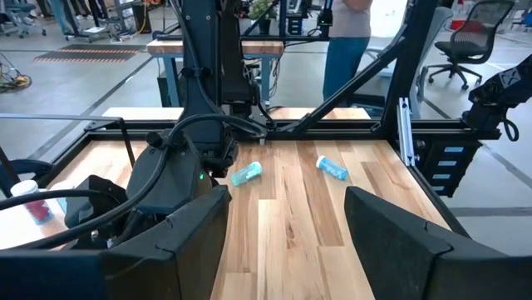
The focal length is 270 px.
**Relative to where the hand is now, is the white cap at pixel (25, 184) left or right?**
left

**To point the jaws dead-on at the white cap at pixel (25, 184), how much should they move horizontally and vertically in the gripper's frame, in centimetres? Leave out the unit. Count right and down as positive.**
-33.9, 10.9

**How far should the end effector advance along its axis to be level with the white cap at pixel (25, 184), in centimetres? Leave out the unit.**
22.6

